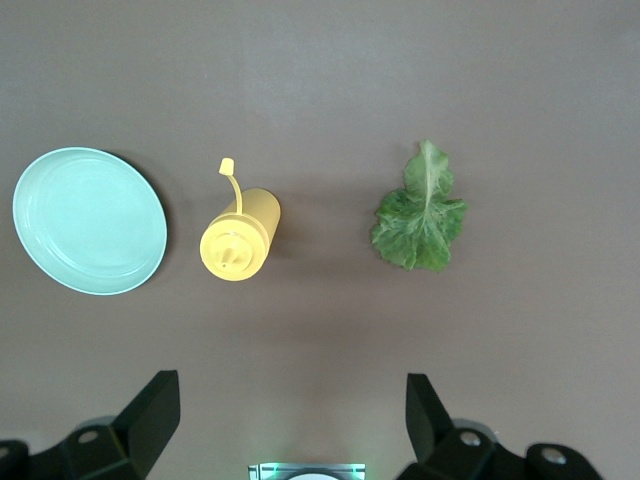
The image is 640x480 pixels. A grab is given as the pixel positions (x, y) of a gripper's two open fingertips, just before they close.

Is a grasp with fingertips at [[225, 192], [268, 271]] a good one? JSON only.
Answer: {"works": true}

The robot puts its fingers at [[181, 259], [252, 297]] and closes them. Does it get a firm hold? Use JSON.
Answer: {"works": false, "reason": "slips"}

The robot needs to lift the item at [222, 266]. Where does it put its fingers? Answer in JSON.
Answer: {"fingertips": [[199, 248], [276, 252]]}

